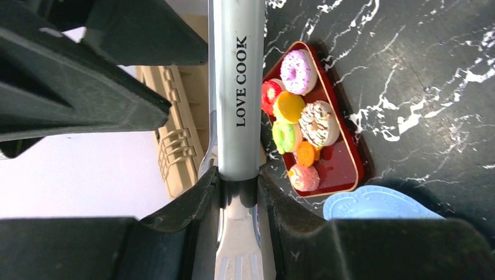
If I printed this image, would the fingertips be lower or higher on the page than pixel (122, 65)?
The fingertips are lower in the image.

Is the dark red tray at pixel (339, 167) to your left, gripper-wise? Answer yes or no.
no

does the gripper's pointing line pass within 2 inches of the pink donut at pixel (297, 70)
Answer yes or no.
no

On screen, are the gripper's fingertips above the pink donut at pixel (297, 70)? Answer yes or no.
No.

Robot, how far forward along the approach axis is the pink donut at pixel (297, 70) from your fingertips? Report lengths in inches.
It's 9.6 inches.

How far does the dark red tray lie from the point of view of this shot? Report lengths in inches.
It's about 15.3 inches away.

